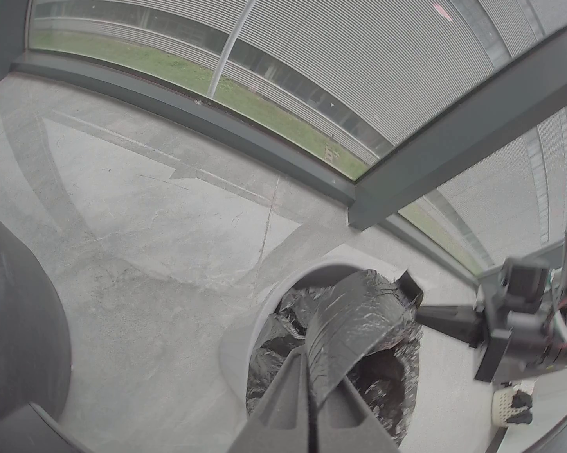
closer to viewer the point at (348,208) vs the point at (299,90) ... point at (299,90)
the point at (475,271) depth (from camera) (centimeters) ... 106.7
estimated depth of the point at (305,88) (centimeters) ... 46.1
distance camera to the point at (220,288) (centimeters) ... 36.9
